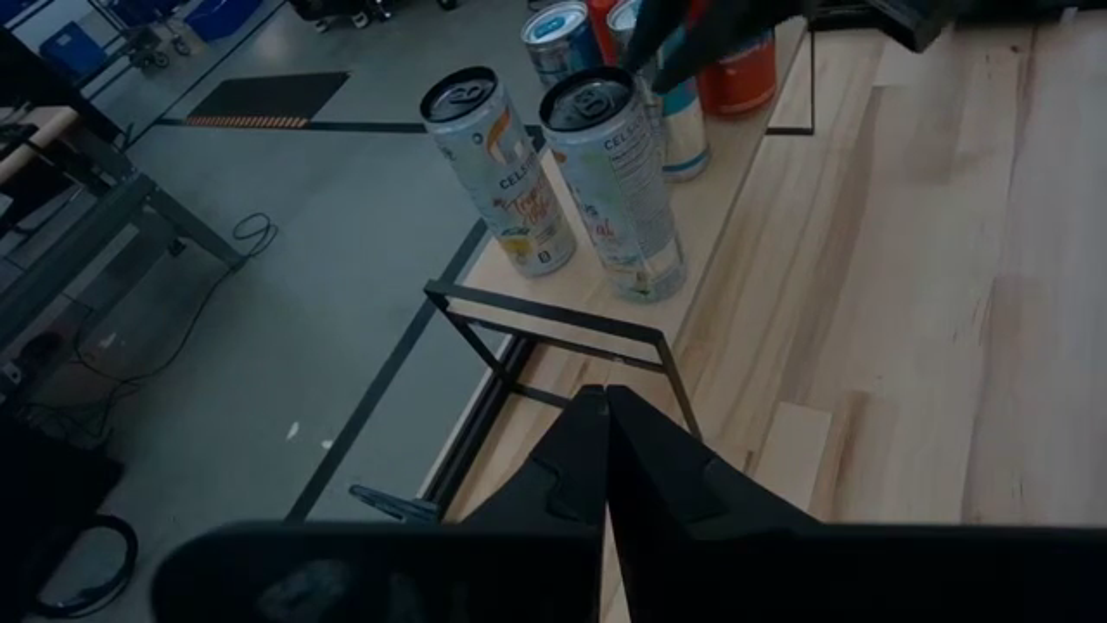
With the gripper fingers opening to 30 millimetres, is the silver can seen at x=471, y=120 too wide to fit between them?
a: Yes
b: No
a

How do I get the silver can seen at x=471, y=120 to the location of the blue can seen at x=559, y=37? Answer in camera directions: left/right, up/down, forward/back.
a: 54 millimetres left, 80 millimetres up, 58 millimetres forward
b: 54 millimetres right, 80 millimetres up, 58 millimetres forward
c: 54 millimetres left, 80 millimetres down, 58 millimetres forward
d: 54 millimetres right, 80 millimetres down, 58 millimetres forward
b

